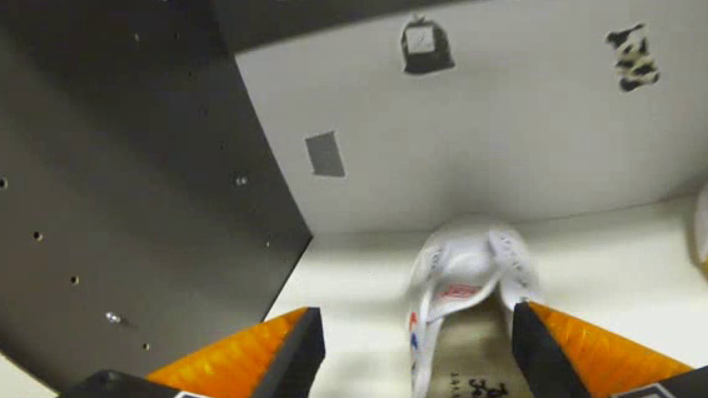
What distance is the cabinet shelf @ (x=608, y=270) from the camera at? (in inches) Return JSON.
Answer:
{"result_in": 9.6}
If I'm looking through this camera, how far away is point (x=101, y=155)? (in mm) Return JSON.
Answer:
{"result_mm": 178}
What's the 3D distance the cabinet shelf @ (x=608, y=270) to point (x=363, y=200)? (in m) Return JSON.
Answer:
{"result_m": 0.203}
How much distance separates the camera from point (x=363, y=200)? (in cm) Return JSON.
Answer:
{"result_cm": 33.1}
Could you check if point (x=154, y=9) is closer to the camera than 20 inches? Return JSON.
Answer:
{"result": true}
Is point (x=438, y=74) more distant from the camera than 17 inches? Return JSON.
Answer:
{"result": false}
